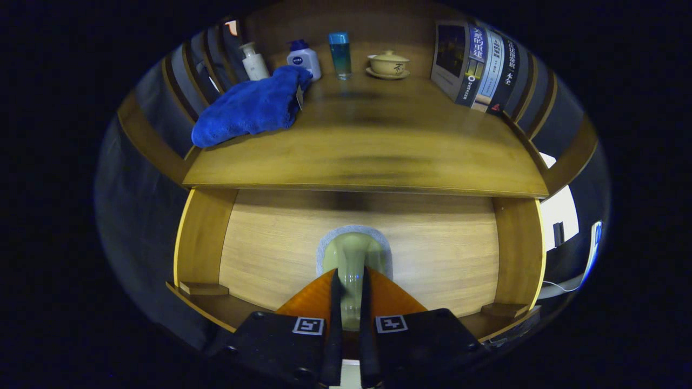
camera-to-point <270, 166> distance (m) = 0.179
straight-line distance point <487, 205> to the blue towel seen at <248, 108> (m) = 0.425
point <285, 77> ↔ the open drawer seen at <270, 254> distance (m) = 0.317
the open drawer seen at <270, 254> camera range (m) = 0.260
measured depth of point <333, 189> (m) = 0.166
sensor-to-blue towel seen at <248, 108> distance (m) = 0.158
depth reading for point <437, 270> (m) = 0.229
